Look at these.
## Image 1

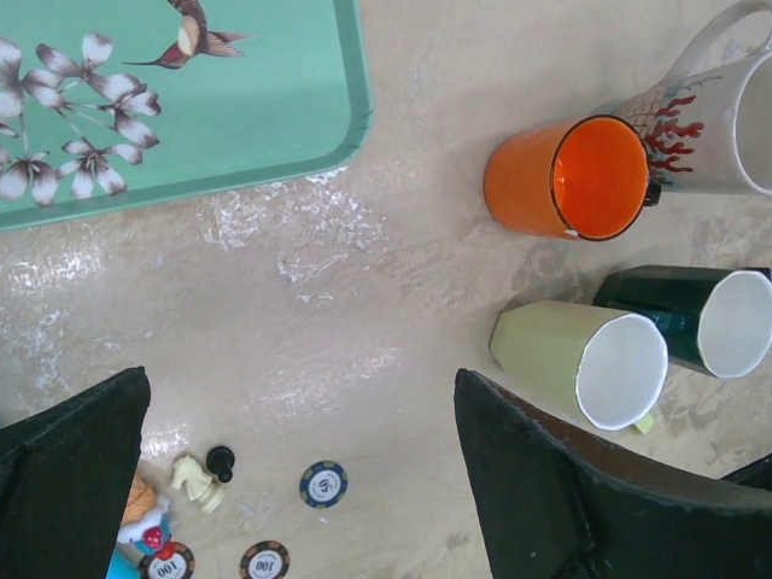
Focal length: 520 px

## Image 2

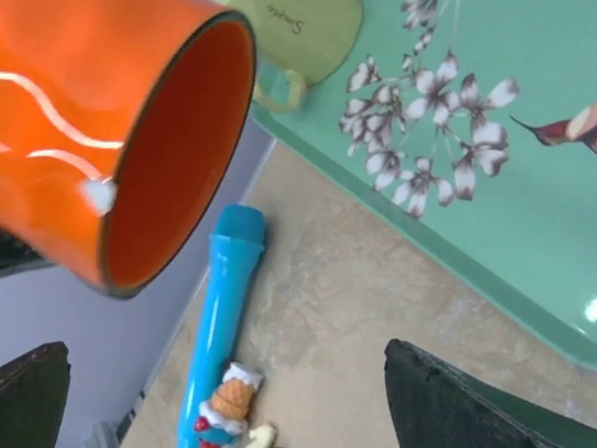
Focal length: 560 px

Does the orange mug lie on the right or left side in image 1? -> right
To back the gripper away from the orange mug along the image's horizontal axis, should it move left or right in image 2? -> right
